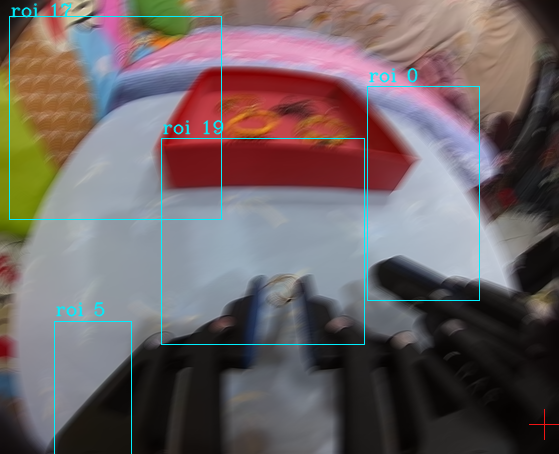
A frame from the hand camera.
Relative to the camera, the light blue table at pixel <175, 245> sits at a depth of 15 centimeters.
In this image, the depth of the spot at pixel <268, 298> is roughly 14 centimeters.
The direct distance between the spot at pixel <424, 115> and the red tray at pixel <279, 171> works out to 51 centimeters.
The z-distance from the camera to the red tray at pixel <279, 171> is 18 centimeters.
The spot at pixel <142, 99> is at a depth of 29 centimeters.
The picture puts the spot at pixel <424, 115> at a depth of 42 centimeters.
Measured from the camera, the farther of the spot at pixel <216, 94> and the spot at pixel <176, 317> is the spot at pixel <216, 94>.
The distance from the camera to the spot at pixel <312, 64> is 41 centimeters.
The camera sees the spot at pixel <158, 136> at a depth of 23 centimeters.
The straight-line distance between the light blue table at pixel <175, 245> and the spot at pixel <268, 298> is 8 centimeters.
